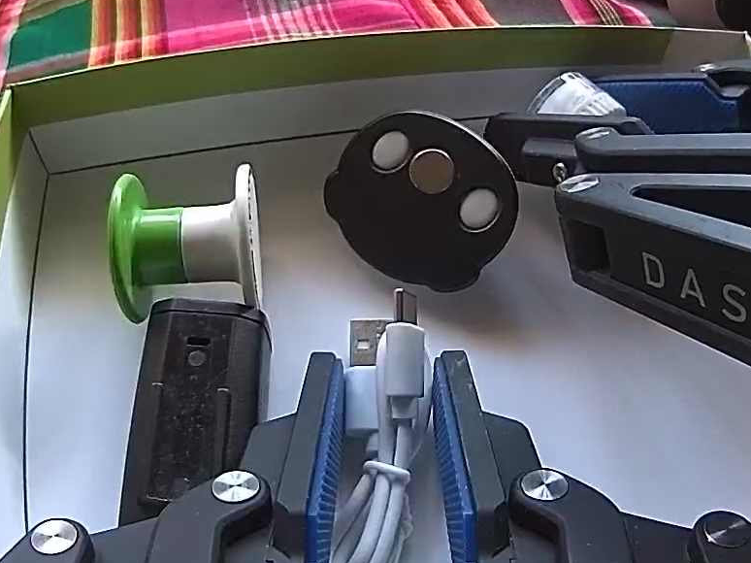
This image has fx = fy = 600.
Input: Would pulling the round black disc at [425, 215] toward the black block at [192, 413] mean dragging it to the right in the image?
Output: no
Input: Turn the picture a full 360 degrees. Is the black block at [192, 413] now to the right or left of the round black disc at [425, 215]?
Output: left
